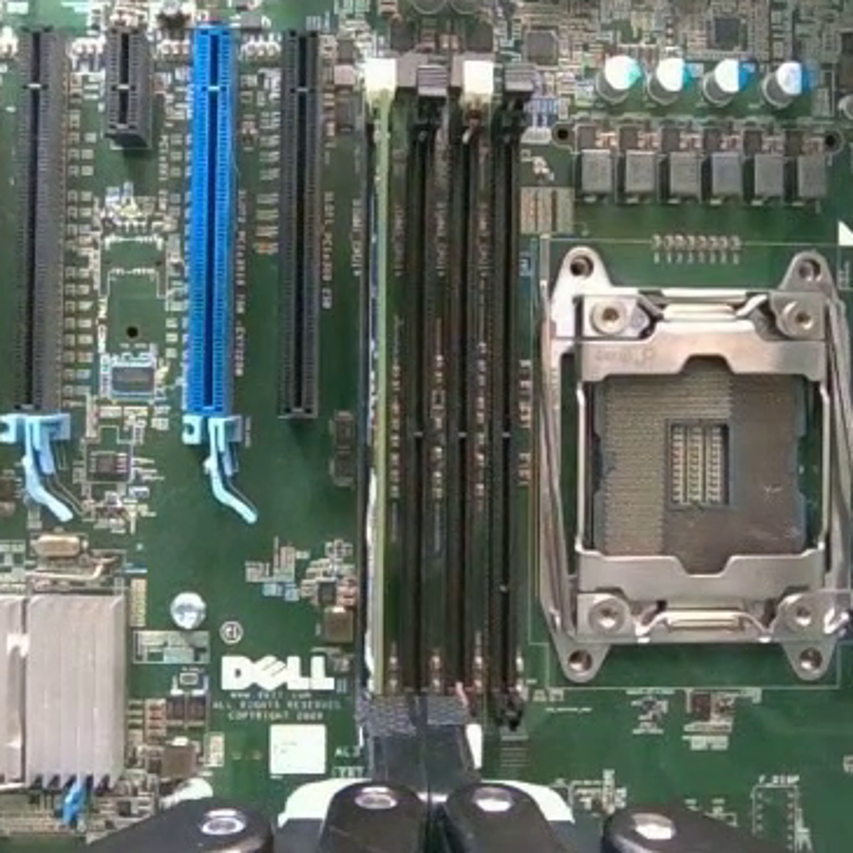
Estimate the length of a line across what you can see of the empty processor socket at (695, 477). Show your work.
Physical size ≈ 8.4 cm
Edges: (692, 291), (699, 641)
Apparent size = √((699 - 692)² + (641 - 291)²) = 350 px
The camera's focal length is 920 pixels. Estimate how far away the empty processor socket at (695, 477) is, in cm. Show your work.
Distance from the camera = focal length · physical size / apparent size = 920 · 8.4 / 350 = 22.1 cm
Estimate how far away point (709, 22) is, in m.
0.228
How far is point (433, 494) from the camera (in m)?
0.221
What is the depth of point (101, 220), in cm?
22.4
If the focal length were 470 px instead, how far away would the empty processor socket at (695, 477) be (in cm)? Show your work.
Distance from the camera = focal length · physical size / apparent size = 470 · 8.4 / 350 = 11.3 cm
